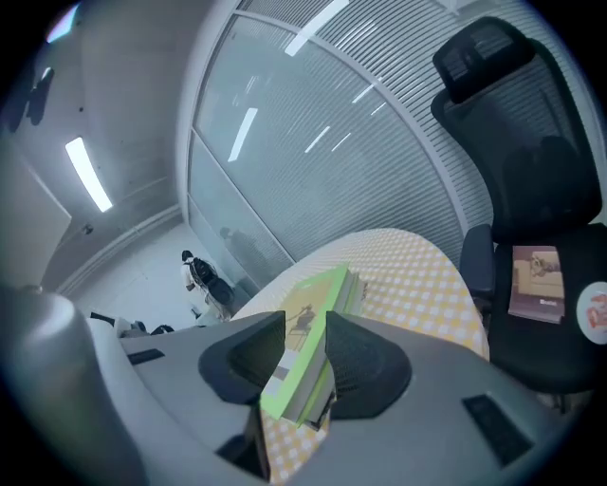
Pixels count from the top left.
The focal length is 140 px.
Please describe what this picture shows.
A wide-angle view from a gripper shows its dark fingers around a green-edged, book-like object above a yellow-and-white checkered surface, with a black office chair, a glass partition and a person in the background.
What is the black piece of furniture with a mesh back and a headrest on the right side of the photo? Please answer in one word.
Chair
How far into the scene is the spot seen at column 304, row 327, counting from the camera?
About 6.9 in
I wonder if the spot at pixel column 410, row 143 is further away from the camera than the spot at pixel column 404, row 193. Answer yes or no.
No
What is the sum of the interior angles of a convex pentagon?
The interior angles of a convex pentagon add up to 540 degrees.
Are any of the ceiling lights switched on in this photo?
Yes, they are lit.
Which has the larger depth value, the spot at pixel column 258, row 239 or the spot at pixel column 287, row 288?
The spot at pixel column 258, row 239
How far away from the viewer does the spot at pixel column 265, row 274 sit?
About 64.4 in
